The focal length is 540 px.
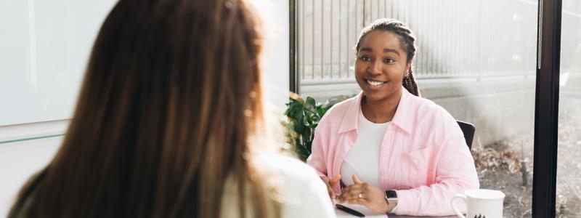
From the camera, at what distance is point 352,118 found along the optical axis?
68.8 inches

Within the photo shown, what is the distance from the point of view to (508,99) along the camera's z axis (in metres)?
2.54

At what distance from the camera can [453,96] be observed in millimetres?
2758

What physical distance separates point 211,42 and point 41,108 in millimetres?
1921

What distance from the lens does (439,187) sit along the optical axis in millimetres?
1472

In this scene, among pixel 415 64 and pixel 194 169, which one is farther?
pixel 415 64

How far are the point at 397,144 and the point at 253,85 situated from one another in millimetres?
1067

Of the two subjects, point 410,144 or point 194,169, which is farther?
point 410,144

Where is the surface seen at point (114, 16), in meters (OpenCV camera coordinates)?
(-0.21, -0.11, 0.63)

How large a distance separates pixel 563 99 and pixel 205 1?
7.26 ft

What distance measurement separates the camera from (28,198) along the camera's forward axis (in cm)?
67

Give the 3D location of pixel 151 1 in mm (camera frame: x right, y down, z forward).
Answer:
(-160, -124, 616)

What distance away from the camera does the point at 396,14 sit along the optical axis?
3047mm

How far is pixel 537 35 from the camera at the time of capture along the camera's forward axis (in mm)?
2410

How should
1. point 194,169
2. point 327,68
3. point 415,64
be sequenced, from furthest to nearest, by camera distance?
point 327,68, point 415,64, point 194,169

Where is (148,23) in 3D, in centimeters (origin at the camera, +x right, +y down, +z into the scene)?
(-16, -10, 60)

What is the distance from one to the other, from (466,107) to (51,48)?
195cm

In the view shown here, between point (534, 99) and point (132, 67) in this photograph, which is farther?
point (534, 99)

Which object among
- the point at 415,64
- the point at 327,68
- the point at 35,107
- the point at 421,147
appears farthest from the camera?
the point at 327,68

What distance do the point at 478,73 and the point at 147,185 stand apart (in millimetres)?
2332

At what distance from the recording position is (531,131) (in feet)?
8.15

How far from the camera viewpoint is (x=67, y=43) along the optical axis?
2.29m

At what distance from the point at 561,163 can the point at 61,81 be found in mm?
2245
